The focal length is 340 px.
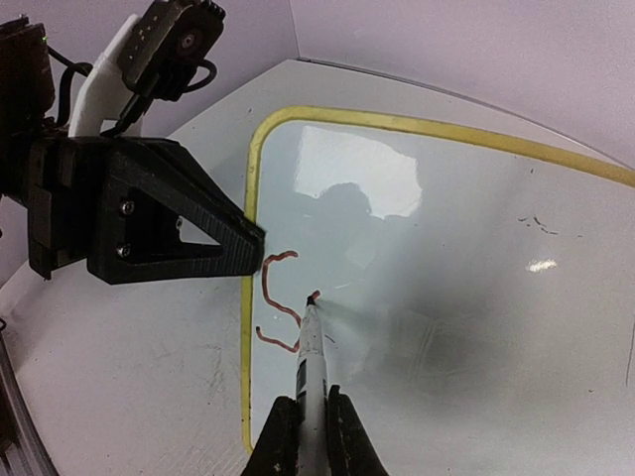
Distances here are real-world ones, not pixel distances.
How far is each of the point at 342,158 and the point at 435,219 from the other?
0.041 m

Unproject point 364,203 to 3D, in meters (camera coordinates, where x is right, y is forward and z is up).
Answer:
(0.020, 0.126, 0.013)

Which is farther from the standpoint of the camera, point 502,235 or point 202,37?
point 202,37

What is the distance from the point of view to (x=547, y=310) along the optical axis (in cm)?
10.6

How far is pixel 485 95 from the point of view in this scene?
0.480m

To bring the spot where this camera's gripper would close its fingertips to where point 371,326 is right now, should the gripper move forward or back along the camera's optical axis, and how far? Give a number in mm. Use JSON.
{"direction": "forward", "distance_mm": 45}

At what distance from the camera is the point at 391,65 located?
0.564m

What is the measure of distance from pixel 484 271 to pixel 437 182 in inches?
1.45

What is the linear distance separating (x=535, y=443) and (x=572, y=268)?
0.092 metres

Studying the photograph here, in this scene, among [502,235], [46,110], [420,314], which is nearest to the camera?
[502,235]

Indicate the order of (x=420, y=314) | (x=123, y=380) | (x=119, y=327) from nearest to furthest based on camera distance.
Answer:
(x=420, y=314) → (x=123, y=380) → (x=119, y=327)

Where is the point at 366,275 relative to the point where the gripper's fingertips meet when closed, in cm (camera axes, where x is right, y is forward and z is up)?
(2.0, 3.9, 3.7)

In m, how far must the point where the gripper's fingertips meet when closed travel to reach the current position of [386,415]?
0.074

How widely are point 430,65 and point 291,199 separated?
517 millimetres

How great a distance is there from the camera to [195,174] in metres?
0.153

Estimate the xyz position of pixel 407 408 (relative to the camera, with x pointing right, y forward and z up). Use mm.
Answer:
(46, 144, -79)

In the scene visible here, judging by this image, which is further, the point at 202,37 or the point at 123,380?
the point at 123,380

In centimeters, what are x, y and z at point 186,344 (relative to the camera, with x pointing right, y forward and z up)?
(-11.2, 28.3, -9.4)

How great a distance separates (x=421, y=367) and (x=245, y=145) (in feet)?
1.320

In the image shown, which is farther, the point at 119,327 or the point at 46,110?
the point at 119,327

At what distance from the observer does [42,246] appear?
0.119m

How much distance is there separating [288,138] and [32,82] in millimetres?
154

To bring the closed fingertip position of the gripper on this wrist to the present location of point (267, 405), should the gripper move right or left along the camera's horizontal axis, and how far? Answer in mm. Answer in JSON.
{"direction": "left", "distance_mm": 27}

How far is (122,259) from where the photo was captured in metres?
0.141

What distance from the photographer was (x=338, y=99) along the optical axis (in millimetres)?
508

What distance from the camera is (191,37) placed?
0.431 ft

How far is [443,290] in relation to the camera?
0.400 feet
